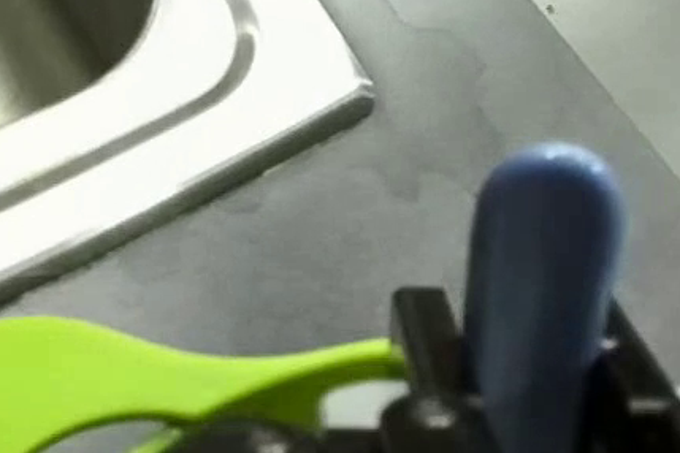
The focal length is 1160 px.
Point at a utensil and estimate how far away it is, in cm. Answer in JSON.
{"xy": [546, 236], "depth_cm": 14.5}
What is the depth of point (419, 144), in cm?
32.6
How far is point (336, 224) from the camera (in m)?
0.312
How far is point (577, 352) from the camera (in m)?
0.150
